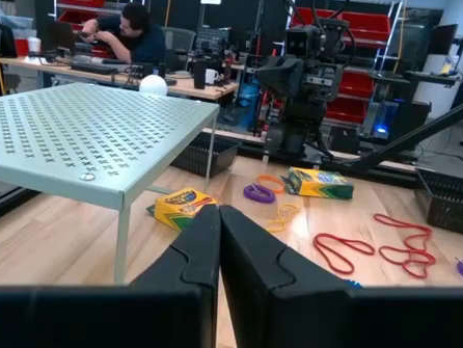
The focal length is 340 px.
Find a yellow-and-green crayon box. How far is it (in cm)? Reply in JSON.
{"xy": [318, 183], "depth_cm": 58.9}
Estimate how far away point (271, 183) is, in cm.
62.5
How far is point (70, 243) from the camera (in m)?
0.392
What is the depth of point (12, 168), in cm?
20.9
